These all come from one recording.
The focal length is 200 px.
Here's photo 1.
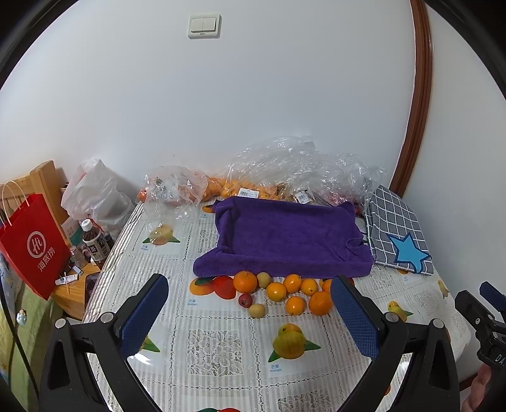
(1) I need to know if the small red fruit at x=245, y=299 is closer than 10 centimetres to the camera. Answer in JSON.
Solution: {"answer": false}
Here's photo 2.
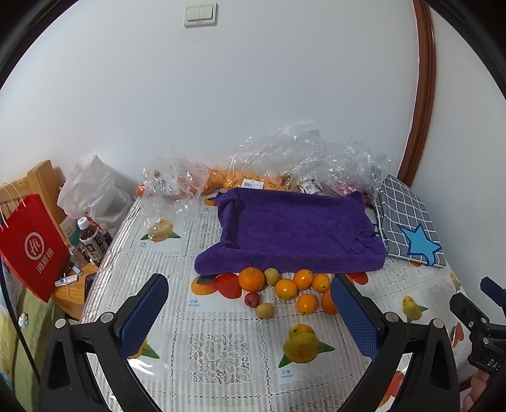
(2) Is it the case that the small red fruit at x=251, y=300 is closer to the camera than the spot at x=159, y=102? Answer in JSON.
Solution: {"answer": true}
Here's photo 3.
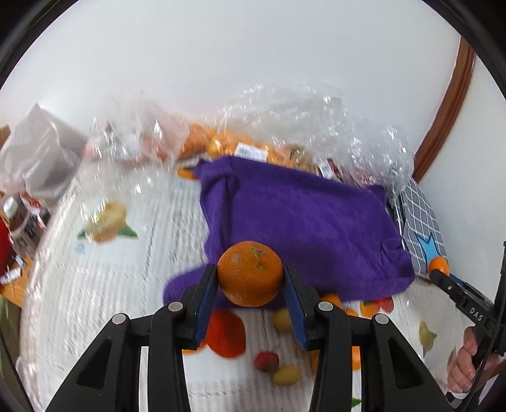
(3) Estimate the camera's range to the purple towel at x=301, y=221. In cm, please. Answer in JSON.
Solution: {"answer_cm": 28.7}
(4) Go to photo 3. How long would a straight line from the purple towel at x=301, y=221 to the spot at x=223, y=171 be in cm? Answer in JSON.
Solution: {"answer_cm": 13.5}
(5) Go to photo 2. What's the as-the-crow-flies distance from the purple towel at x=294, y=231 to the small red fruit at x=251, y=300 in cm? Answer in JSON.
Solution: {"answer_cm": 19.4}
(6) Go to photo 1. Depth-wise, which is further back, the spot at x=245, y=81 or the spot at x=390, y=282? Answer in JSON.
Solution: {"answer": "spot at x=245, y=81"}
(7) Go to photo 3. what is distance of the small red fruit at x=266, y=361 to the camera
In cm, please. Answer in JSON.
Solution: {"answer_cm": 14.0}
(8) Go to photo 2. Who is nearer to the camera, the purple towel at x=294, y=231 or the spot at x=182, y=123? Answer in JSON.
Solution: {"answer": "purple towel at x=294, y=231"}
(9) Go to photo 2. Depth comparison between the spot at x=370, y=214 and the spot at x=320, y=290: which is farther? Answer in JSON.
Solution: {"answer": "spot at x=370, y=214"}
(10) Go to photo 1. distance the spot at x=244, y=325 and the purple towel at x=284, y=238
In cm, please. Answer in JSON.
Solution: {"answer_cm": 22.9}
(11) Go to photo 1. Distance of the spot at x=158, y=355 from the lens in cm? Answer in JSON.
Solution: {"answer_cm": 21.0}
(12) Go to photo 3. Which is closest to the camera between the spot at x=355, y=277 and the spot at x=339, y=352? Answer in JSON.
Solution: {"answer": "spot at x=339, y=352"}
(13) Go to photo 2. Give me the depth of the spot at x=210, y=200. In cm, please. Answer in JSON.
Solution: {"answer_cm": 48.6}
